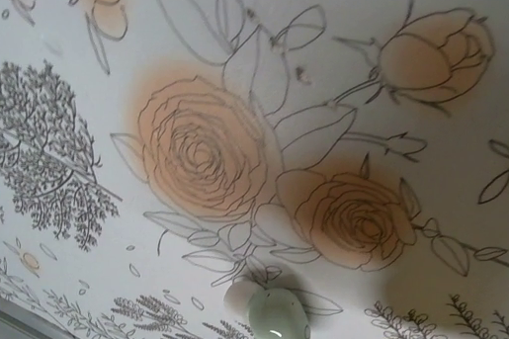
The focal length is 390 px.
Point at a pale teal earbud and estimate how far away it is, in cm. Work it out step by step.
Pixel: (279, 322)
Edge pixels: (253, 331), (296, 296)
Apparent size = √((296 - 253)² + (331 - 296)²) = 55 px
Real size ≈ 1.4 cm
Depth = focal length × real size / apparent size = 390 × 1.4 / 55 = 9.9 cm
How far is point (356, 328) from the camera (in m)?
0.109
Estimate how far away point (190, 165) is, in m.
0.101
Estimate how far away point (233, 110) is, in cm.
8.9
